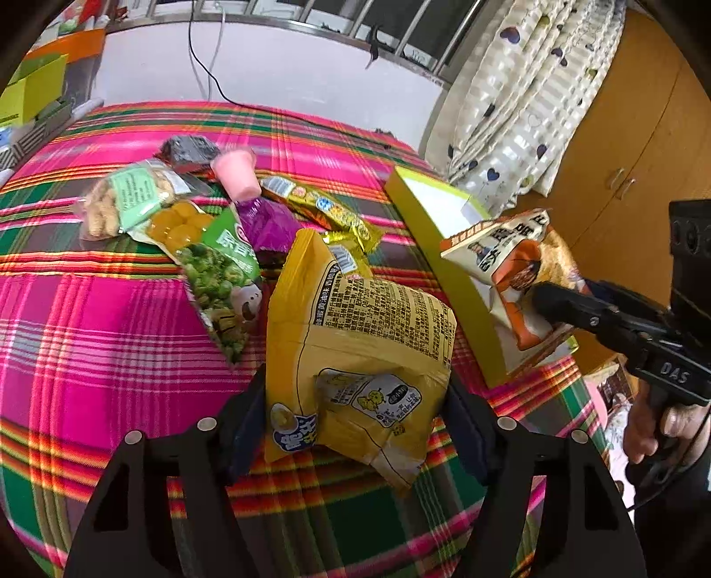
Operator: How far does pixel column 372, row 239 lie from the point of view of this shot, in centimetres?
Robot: ~22.6 cm.
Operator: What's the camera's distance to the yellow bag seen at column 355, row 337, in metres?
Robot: ~0.090 m.
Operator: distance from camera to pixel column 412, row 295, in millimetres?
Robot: ~106 mm.
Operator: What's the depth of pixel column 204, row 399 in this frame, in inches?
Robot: ~4.5 in.
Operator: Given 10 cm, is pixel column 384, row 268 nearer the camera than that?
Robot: No.
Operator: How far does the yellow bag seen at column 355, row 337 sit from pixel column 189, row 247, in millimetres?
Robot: ~78 mm.
